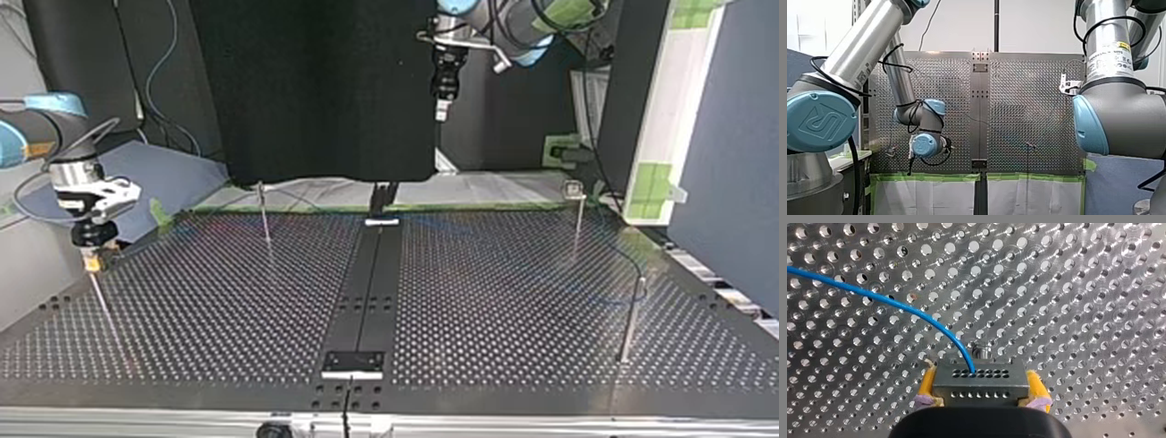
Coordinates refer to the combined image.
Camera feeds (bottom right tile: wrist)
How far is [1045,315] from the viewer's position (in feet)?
0.82

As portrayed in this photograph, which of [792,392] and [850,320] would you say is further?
[792,392]

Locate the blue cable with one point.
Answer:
(899,302)

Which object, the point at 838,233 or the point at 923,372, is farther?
the point at 923,372

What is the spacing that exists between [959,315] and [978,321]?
19 mm

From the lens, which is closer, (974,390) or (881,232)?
(974,390)

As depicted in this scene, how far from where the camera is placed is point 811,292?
0.24 m

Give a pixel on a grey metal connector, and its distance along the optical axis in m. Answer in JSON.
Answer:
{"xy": [979, 380], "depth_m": 0.126}

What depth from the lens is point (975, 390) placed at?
0.411ft

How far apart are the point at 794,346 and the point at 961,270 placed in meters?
0.18

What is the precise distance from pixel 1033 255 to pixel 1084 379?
140 mm

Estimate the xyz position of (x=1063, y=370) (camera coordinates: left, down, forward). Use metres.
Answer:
(-0.089, 0.033, 0.277)

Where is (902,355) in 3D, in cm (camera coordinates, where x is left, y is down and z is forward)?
(7.6, 1.8, 27.4)

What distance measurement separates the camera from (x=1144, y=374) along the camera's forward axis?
278 millimetres

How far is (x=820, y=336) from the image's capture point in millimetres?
263

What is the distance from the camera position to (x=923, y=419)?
0.283 feet

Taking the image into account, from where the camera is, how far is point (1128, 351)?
267mm

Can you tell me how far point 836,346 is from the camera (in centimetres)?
26.8

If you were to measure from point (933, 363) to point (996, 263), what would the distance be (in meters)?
0.12
